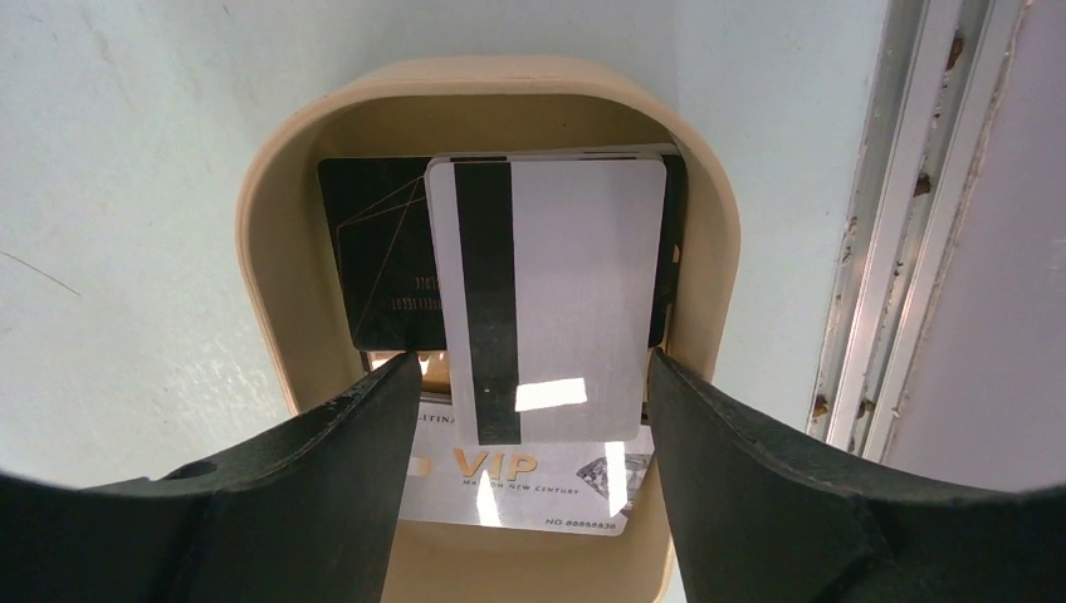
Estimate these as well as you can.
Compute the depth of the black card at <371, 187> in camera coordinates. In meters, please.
The black card at <371, 187> sits 0.126 m from the camera.
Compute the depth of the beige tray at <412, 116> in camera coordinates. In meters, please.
The beige tray at <412, 116> sits 0.130 m from the camera.
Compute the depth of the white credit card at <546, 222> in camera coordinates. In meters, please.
The white credit card at <546, 222> sits 0.129 m from the camera.
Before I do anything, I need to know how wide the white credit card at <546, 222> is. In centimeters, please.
The width of the white credit card at <546, 222> is 5.4 cm.
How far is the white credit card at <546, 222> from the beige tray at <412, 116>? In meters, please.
The estimated distance from the beige tray at <412, 116> to the white credit card at <546, 222> is 0.041 m.
